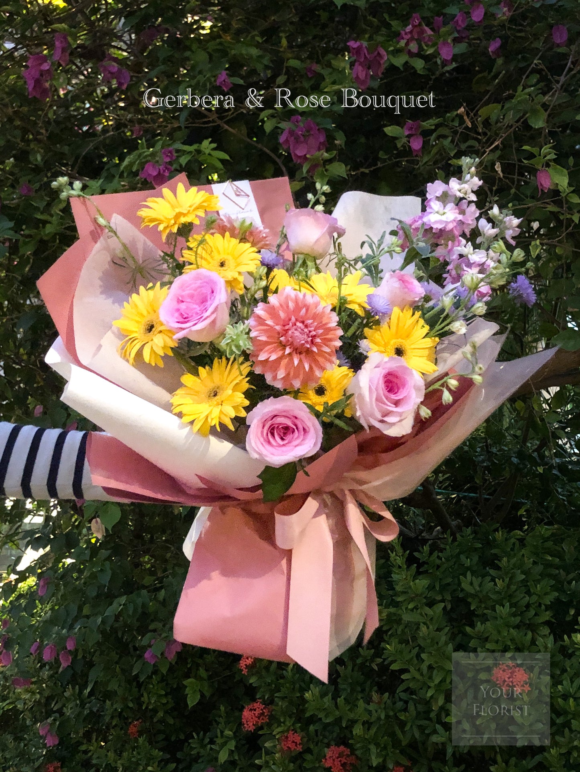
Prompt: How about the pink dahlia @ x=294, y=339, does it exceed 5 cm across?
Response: Yes

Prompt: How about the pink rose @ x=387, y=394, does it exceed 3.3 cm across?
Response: Yes

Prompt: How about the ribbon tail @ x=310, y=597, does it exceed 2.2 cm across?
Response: Yes

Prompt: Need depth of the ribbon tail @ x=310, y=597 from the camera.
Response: 84.0 cm

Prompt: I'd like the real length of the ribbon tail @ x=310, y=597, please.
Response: 18.4 cm

